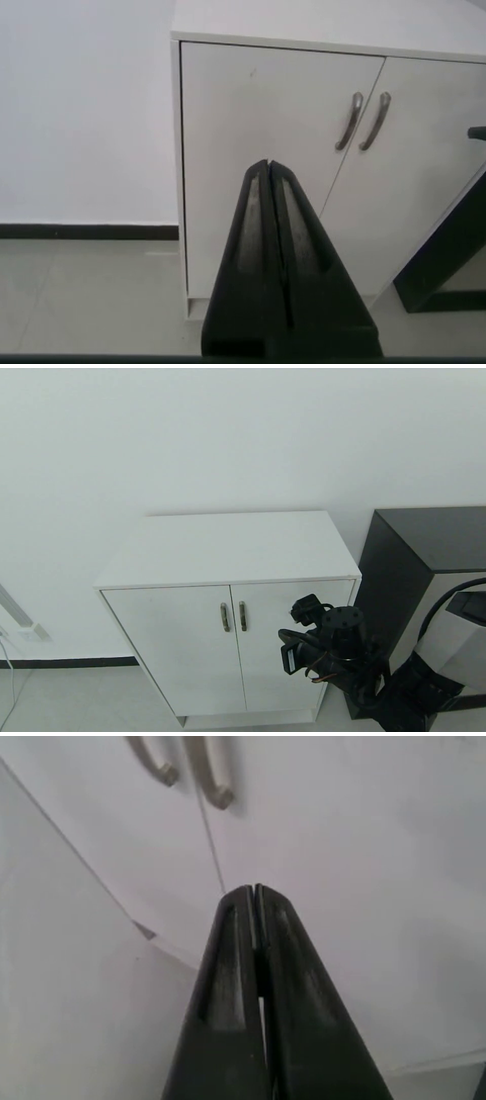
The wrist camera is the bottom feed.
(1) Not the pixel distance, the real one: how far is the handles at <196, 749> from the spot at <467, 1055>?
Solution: That's roughly 41.8 centimetres.
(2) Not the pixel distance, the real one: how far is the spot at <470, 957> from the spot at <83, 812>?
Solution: That's roughly 38.3 centimetres.
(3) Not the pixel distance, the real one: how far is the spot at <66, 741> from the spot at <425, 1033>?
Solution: That's roughly 44.4 centimetres.
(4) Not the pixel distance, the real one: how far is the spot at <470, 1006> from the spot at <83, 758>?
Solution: That's roughly 36.8 centimetres.
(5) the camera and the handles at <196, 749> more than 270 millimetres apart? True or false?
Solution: false
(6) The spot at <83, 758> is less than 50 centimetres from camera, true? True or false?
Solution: true
